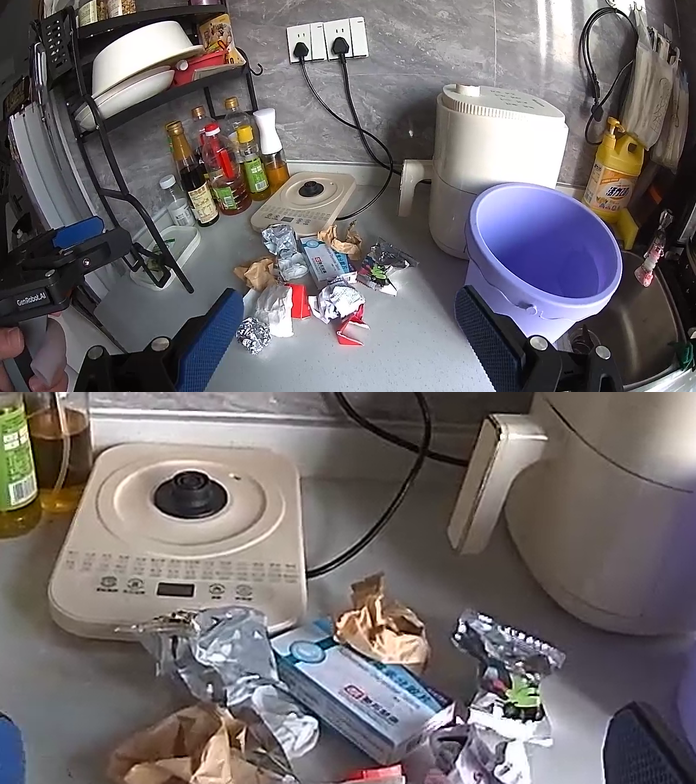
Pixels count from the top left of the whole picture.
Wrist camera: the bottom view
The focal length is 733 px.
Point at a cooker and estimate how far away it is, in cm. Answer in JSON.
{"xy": [182, 538], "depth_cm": 51.7}
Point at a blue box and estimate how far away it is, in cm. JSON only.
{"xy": [366, 699], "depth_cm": 40.4}
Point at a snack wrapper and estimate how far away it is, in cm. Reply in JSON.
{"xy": [508, 675], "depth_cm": 40.9}
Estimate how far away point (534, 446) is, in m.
0.497
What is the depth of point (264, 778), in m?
0.356
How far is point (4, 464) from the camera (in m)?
0.504
